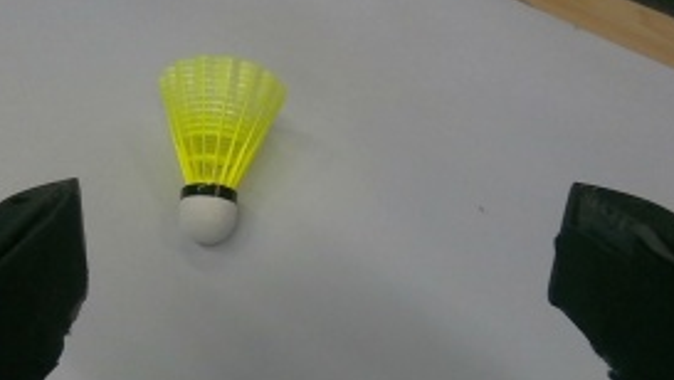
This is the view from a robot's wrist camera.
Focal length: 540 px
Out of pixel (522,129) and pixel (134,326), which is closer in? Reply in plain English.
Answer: Checking pixel (522,129) against pixel (134,326), the one with less depth is pixel (134,326).
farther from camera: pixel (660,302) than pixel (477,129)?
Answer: No
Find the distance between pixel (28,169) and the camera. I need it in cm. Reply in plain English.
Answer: Seen from the camera, pixel (28,169) lies at a depth of 25.6 cm.
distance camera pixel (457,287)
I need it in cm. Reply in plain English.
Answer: Seen from the camera, pixel (457,287) lies at a depth of 25.9 cm.
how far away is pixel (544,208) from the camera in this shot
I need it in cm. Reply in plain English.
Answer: The distance between the lens and pixel (544,208) is 29.4 cm.
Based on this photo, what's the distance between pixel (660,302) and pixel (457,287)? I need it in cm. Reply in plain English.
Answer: The segment joining pixel (660,302) and pixel (457,287) has a length of 18.6 cm.
